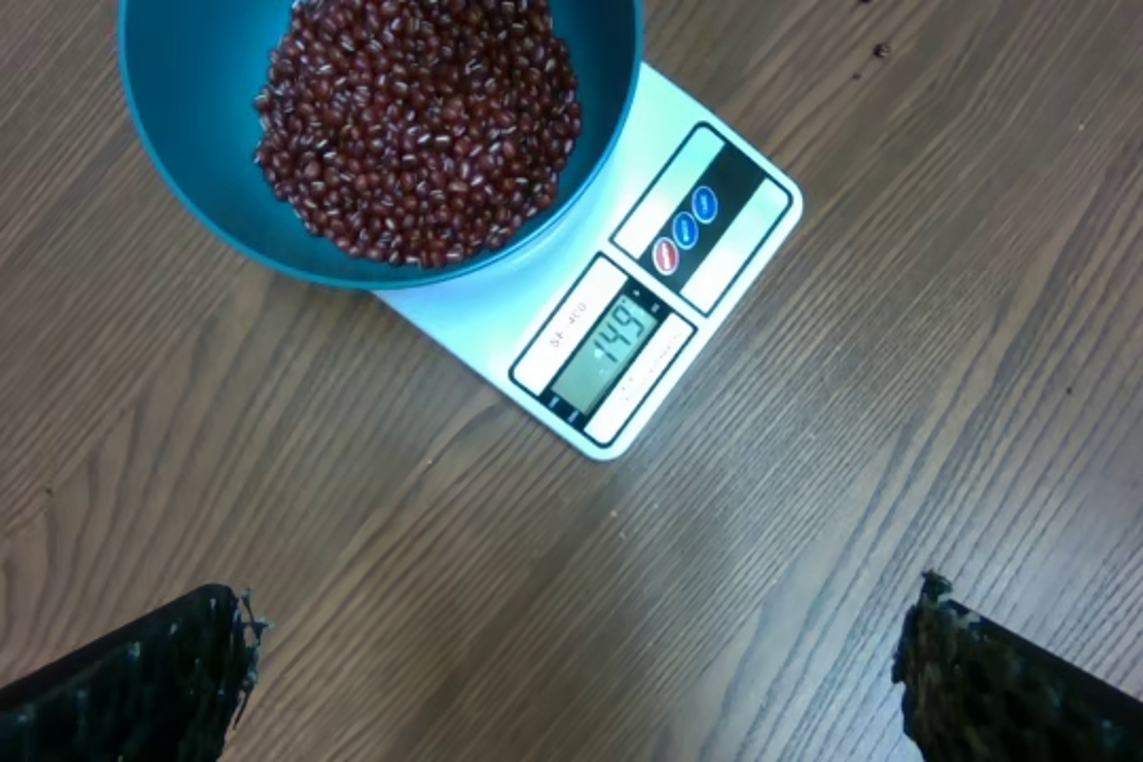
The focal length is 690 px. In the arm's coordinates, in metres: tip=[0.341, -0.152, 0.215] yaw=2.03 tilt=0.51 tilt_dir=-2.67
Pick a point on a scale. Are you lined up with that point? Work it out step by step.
Scale: pixel (739, 187)
Spot straight below the gripper: (583, 482)
Offset right in the image ≈ 0.067 m
Offset up in the image ≈ 0.132 m
Image right, in the arm's axes = (cos(yaw), sin(yaw)) = (cos(2.03), sin(2.03)) = (-0.443, 0.896)
Image up, in the arm's axes = (-sin(yaw), cos(yaw)) = (-0.896, -0.443)
Move = offset right * image right + offset up * image up = 0.067 * (-0.443, 0.896) + 0.132 * (-0.896, -0.443) = (-0.148, 0.002) m
Goal = tip + move = (0.341, -0.152) + (-0.148, 0.002) = (0.193, -0.150) m
Length of the move = sqrt((-0.148)^2 + 0.002^2) = 0.148 m
Lined up (within 0.02 m)? 0.148 >= 0.02, so no
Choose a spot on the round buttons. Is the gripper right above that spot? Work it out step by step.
Round buttons: pixel (686, 227)
Spot straight below the gripper: (583, 482)
Offset right in the image ≈ 0.045 m
Offset up in the image ≈ 0.113 m
Image right, in the arm's axes = (cos(yaw), sin(yaw)) = (cos(2.03), sin(2.03)) = (-0.443, 0.896)
Image up, in the arm's axes = (-sin(yaw), cos(yaw)) = (-0.896, -0.443)
Move = offset right * image right + offset up * image up = 0.045 * (-0.443, 0.896) + 0.113 * (-0.896, -0.443) = (-0.121, -0.010) m
Goal = tip + move = (0.341, -0.152) + (-0.121, -0.010) = (0.220, -0.162) m
Length of the move = sqrt((-0.121)^2 + (-0.010)^2) = 0.121 m
Lined up (within 0.02 m)? 0.121 >= 0.02, so no
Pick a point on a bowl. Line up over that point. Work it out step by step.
Bowl: pixel (189, 193)
Spot straight below the gripper: (583, 482)
Offset right in the image ≈ -0.126 m
Offset up in the image ≈ 0.098 m
Image right, in the arm's axes = (cos(yaw), sin(yaw)) = (cos(2.03), sin(2.03)) = (-0.443, 0.896)
Image up, in the arm's axes = (-sin(yaw), cos(yaw)) = (-0.896, -0.443)
Move = offset right * image right + offset up * image up = -0.126 * (-0.443, 0.896) + 0.098 * (-0.896, -0.443) = (-0.032, -0.156) m
Goal = tip + move = (0.341, -0.152) + (-0.032, -0.156) = (0.309, -0.308) m
Length of the move = sqrt((-0.032)^2 + (-0.156)^2) = 0.159 m
Lined up to begin with (within 0.02 m)? 0.159 >= 0.02, so no
